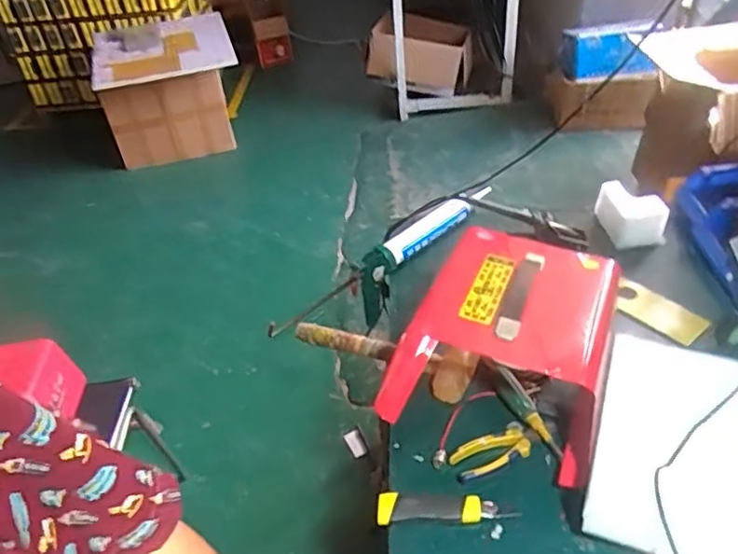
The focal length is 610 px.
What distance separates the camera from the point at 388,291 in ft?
3.65

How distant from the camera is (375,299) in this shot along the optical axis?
1.14 m

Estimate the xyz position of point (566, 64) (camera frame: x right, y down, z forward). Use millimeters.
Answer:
(842, -905, 2622)

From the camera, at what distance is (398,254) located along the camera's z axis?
1.11 metres

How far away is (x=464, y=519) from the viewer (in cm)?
75.0

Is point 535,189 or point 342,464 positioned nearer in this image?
point 342,464

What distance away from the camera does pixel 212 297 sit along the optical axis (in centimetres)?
219.2

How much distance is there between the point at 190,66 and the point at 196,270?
805 millimetres

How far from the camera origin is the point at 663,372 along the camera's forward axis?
2.698 ft

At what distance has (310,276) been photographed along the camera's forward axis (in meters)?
2.20

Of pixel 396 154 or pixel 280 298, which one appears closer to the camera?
pixel 280 298

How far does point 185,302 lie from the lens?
218.4cm

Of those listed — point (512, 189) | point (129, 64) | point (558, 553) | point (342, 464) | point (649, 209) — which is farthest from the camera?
point (512, 189)

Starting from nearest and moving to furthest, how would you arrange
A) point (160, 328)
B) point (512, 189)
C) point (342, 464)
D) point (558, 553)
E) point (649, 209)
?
1. point (558, 553)
2. point (649, 209)
3. point (342, 464)
4. point (160, 328)
5. point (512, 189)

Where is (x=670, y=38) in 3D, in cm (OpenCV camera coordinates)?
(71.1, -56.1, 144.7)

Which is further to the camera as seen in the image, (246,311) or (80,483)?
(246,311)

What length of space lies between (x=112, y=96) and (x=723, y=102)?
2.26m

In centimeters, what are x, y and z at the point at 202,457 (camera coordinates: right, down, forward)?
(-46.2, 50.1, 170.6)

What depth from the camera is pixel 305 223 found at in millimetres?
2510

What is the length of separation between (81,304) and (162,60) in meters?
0.97

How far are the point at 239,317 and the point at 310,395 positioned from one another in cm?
42.2

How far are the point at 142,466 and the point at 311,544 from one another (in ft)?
4.31

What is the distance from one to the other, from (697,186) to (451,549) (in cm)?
83.3
